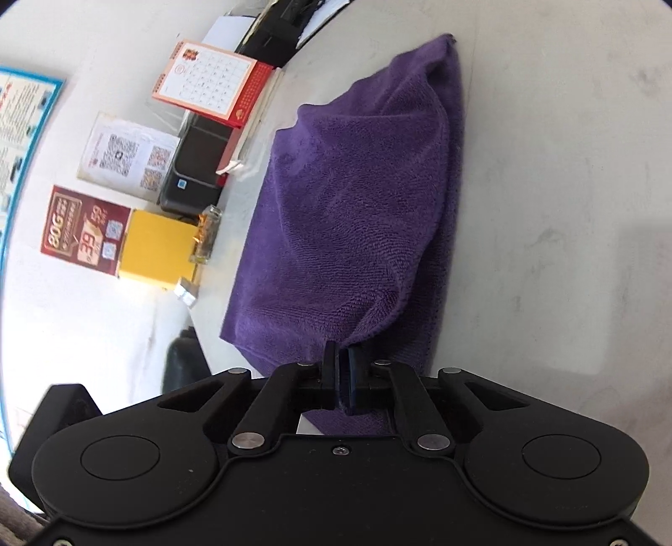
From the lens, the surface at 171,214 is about 78.6 centimeters away.
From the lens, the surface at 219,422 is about 6.8 centimeters away.
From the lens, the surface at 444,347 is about 14.8 centimeters away.
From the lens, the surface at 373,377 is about 9.8 centimeters away.
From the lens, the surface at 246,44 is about 71.8 centimeters away.
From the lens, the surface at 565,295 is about 10.3 centimeters away.
